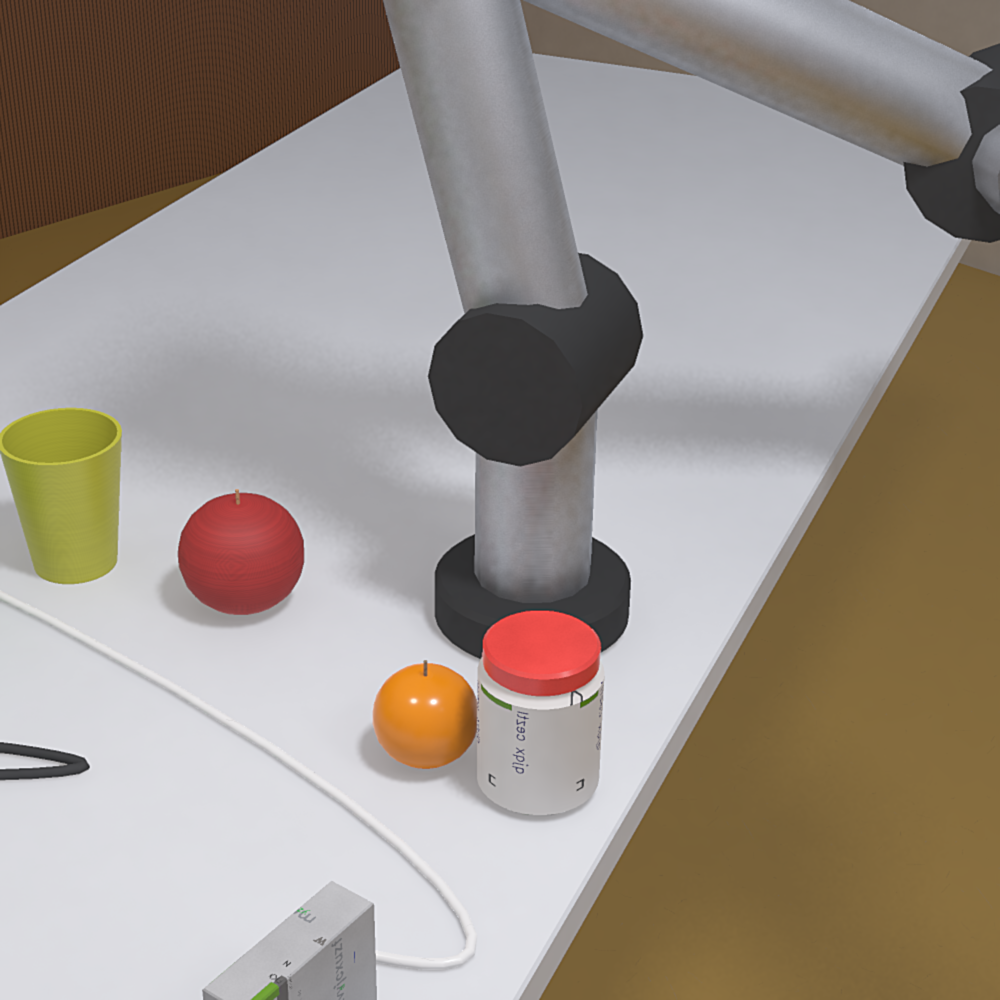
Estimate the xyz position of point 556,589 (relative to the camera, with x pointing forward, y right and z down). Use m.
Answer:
(1.144, 0.036, 0.057)

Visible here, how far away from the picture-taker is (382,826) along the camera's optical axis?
1.002 meters

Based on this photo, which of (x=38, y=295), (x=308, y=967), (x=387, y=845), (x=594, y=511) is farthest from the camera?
(x=38, y=295)

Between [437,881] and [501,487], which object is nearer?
[437,881]

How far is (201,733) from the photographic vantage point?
1.082 meters

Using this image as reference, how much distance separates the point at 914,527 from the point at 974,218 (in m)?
1.979

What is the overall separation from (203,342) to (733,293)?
1.602 ft

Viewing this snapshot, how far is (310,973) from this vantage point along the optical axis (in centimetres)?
82.8

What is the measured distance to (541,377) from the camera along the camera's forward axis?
104.2 cm

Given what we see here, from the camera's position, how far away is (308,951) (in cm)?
82.8

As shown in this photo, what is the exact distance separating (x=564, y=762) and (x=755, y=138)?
1212 millimetres

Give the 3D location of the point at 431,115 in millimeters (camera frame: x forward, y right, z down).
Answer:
(1011, -39, -217)

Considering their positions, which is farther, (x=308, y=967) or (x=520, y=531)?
(x=520, y=531)

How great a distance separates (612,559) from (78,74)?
3.234 metres

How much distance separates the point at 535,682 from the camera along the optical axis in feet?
3.179

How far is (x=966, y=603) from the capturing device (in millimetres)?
2837

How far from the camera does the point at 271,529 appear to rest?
1.158m

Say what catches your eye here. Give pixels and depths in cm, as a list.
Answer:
- jar (539, 713): 97.6 cm
